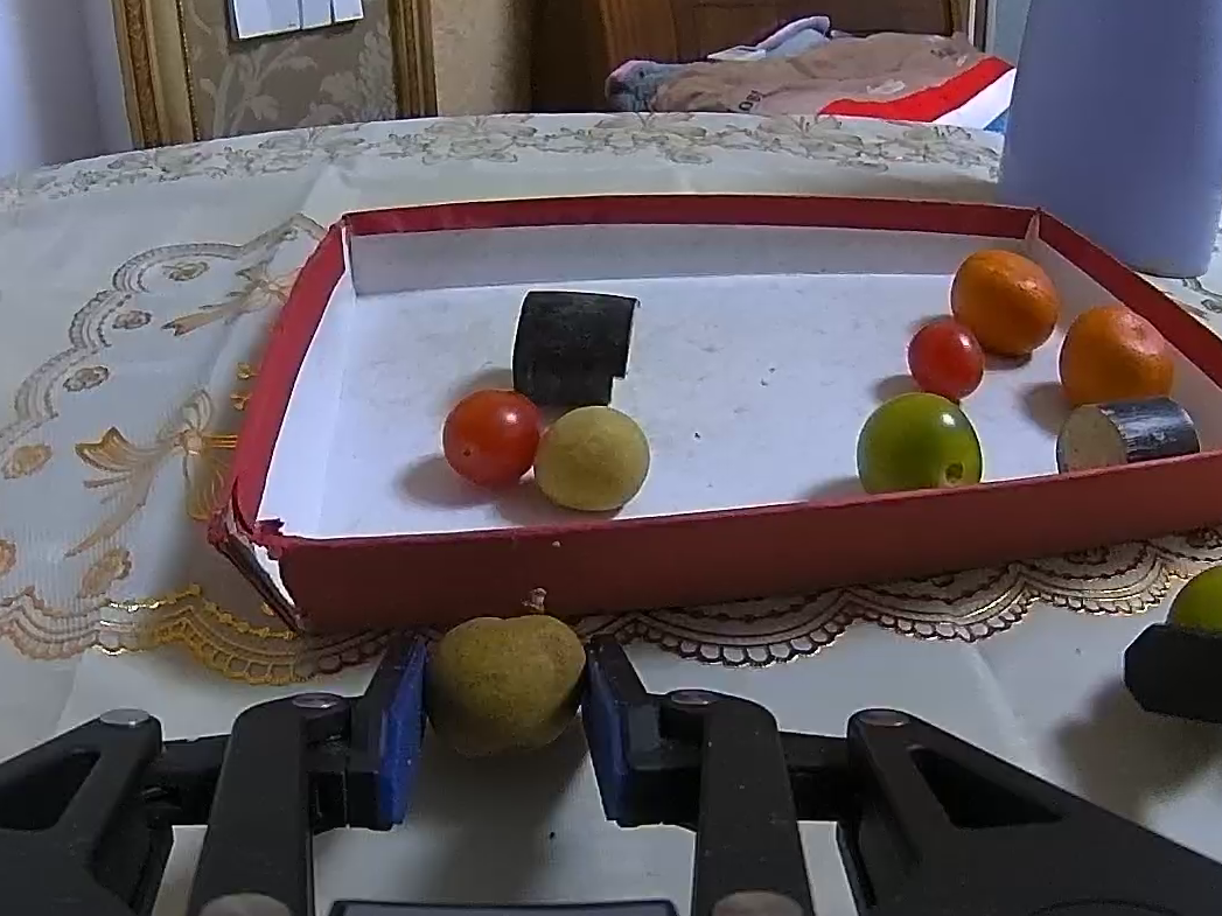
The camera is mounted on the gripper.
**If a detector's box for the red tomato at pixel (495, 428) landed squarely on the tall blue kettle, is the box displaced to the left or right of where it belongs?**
right

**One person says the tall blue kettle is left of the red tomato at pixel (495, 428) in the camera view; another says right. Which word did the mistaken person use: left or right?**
left

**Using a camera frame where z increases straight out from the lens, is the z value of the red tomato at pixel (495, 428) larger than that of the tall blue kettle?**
no

